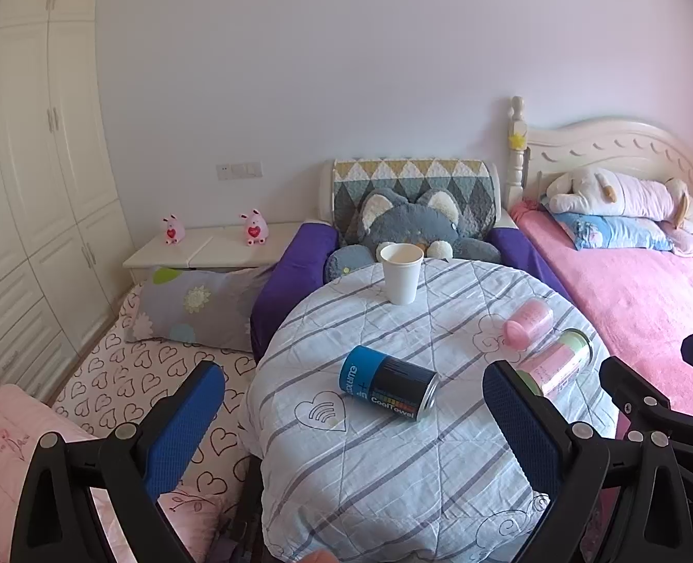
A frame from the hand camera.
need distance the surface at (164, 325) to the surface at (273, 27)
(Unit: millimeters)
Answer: The Euclidean distance from the surface at (164, 325) to the surface at (273, 27) measures 1377 mm.
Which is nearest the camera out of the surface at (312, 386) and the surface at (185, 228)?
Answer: In the comparison between the surface at (312, 386) and the surface at (185, 228), the closer to the camera is the surface at (312, 386).
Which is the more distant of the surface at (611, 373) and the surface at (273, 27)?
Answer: Out of the surface at (611, 373) and the surface at (273, 27), the one further from the camera is the surface at (273, 27).
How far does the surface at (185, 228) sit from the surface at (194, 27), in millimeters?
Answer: The estimated distance from the surface at (185, 228) to the surface at (194, 27) is 1144 mm.
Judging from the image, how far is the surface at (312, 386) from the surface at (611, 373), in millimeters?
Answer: The direct distance between the surface at (312, 386) and the surface at (611, 373) works out to 365 mm.
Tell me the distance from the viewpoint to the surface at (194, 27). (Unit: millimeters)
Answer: The z-distance from the camera to the surface at (194, 27) is 1060 mm.
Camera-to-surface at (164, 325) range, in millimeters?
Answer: The estimated depth of the surface at (164, 325) from the camera is 1128 mm.
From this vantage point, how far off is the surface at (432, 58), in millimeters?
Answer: Along the camera's viewing axis, the surface at (432, 58) is 1069 mm out.
